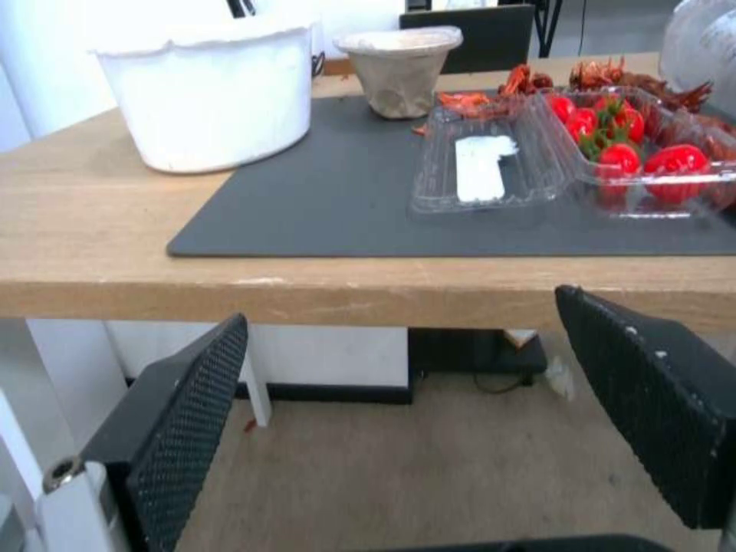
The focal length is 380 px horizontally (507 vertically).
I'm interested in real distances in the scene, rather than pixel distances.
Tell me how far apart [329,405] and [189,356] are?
1085 millimetres

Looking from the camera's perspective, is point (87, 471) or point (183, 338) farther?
point (183, 338)

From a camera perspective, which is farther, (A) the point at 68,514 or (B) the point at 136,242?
(B) the point at 136,242

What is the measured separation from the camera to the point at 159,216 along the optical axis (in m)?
0.302

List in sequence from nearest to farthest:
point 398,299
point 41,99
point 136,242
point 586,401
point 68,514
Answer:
point 68,514 → point 398,299 → point 136,242 → point 41,99 → point 586,401

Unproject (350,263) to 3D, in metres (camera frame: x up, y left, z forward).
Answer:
(0.007, 0.010, 0.231)

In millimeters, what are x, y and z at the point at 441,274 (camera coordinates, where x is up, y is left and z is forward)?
(2, -43, 216)

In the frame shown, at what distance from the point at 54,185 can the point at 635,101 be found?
57.7 cm

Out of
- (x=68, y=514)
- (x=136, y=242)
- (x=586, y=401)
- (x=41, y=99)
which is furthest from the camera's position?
(x=586, y=401)

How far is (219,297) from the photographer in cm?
22.8

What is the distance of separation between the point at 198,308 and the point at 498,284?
18.0cm

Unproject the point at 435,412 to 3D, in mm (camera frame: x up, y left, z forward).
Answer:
(-292, -202, 1091)

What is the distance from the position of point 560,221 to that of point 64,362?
3.796 feet

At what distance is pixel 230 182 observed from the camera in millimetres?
343

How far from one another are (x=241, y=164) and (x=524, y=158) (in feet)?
0.852

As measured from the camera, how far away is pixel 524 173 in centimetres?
29.1

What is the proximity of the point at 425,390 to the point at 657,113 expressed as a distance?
917mm

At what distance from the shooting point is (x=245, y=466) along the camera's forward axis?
3.293 feet

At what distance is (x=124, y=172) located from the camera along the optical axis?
386 millimetres

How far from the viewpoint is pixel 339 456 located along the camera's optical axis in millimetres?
1005

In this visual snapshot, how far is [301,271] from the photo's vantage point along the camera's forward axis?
229 mm

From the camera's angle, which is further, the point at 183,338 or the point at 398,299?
the point at 183,338

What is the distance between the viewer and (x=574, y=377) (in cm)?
114.9
